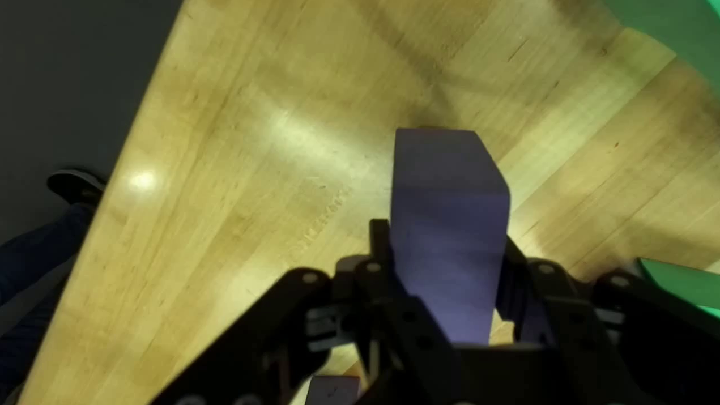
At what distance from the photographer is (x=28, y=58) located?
3.920ft

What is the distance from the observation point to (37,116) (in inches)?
50.31

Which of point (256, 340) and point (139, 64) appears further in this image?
point (139, 64)

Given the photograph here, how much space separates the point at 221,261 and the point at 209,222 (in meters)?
0.030

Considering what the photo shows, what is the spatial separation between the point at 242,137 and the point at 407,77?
0.318 feet

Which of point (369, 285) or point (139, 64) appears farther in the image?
point (139, 64)

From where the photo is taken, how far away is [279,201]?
250 millimetres

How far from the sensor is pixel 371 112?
0.218 meters

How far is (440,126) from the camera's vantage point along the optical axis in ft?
0.709

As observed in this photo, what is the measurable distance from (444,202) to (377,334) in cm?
4.9

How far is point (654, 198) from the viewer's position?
0.715ft

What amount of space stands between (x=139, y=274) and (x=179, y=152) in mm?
105

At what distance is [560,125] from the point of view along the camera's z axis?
208mm

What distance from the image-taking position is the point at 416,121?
217 millimetres

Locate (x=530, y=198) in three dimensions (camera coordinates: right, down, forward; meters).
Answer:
(0.093, -0.002, 0.227)

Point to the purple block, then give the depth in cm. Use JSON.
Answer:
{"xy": [451, 231], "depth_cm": 13.1}

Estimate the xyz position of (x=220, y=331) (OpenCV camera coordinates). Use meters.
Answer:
(-0.103, 0.095, 0.306)

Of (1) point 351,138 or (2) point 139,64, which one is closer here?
(1) point 351,138
